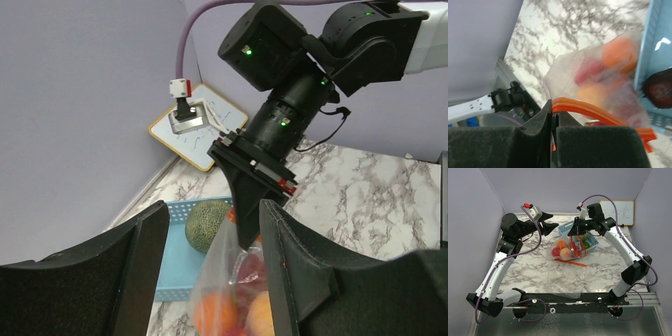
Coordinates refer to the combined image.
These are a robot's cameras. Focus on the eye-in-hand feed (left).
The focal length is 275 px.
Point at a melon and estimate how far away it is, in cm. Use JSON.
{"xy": [207, 222], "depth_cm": 54.8}
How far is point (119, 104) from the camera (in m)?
0.688
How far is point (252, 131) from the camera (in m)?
0.295
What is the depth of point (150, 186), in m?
0.824
